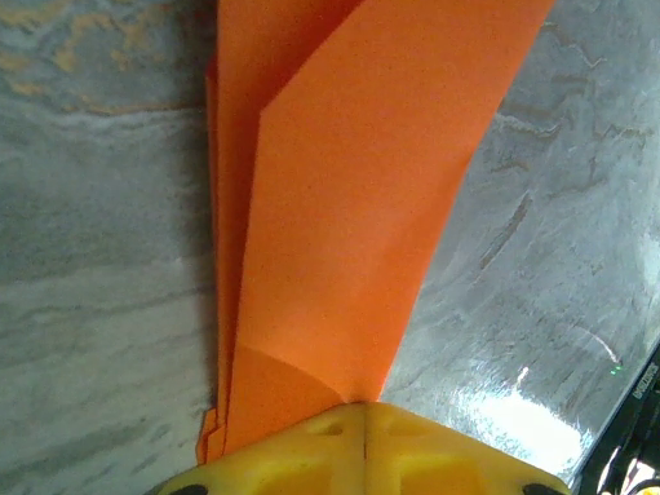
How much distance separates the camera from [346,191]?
0.069 meters

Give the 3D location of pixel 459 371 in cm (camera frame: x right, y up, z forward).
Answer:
(3.2, -3.0, 12.3)

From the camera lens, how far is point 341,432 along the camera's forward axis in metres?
0.079

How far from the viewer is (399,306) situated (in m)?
0.089

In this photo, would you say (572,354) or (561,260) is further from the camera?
(572,354)

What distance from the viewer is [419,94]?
73 millimetres

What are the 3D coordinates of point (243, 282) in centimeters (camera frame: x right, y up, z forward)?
(-1.0, -0.4, 6.2)

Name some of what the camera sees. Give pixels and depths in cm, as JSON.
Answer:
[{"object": "folded layers", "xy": [360, 164], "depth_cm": 6.9}]

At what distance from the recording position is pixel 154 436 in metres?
0.063

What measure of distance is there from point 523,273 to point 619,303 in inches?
5.19

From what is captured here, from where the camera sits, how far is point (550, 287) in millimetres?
154

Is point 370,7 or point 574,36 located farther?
point 574,36

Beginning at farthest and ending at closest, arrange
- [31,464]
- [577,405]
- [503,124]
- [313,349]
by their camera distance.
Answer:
[577,405], [503,124], [313,349], [31,464]

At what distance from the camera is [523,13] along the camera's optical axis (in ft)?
0.283

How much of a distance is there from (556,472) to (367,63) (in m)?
0.248

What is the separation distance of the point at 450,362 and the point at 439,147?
0.187 ft

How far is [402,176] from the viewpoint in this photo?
3.02 inches

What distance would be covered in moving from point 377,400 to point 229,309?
1.69 inches
